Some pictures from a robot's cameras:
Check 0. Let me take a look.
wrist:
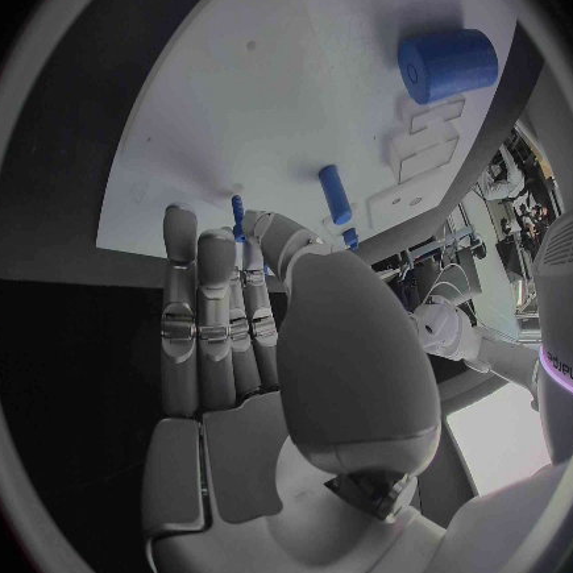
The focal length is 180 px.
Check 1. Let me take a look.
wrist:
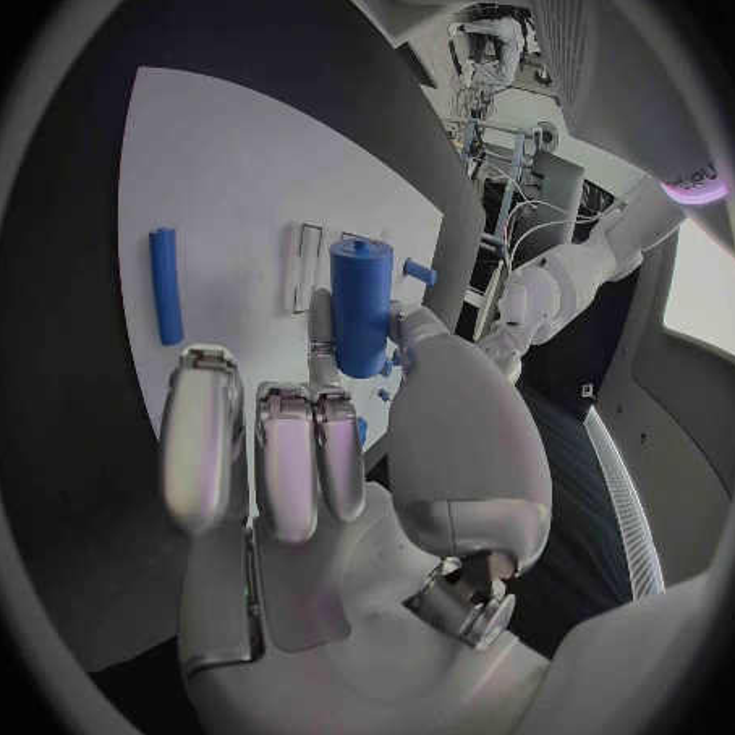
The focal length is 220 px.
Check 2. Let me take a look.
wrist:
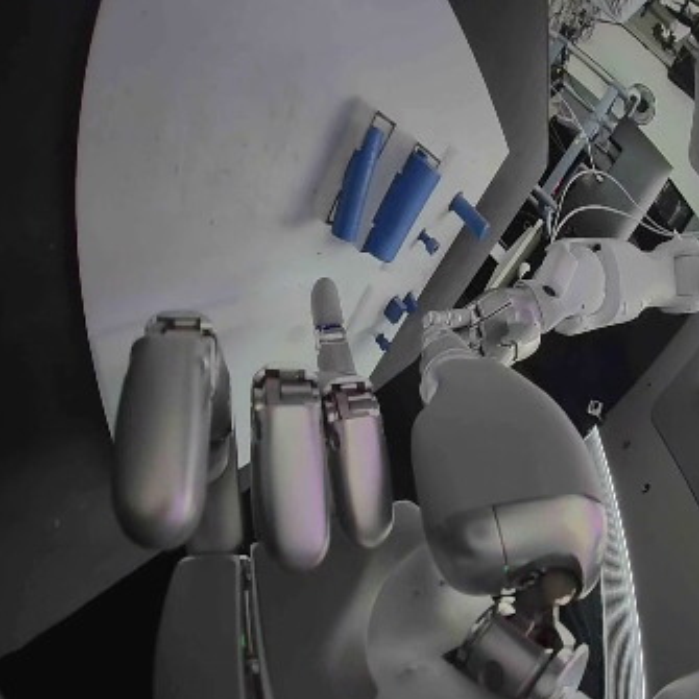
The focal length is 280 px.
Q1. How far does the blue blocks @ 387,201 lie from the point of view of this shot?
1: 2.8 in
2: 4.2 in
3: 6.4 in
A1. 3

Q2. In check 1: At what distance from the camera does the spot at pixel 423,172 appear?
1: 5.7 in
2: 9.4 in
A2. 2

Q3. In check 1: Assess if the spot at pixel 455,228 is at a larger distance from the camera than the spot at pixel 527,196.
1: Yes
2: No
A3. 2

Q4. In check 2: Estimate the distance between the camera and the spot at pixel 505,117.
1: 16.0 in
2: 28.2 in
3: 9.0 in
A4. 3

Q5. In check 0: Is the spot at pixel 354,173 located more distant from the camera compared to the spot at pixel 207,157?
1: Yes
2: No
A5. 1

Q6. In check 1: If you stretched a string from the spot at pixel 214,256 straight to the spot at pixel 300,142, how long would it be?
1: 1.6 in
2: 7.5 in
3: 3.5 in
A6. 3

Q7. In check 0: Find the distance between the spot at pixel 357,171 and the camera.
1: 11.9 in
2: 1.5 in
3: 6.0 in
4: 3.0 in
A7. 3

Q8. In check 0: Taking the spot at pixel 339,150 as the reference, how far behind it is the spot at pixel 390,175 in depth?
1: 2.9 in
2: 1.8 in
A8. 2

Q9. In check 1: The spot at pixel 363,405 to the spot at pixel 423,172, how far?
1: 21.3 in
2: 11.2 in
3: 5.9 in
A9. 2

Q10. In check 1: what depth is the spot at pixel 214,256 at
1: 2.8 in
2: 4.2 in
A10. 2

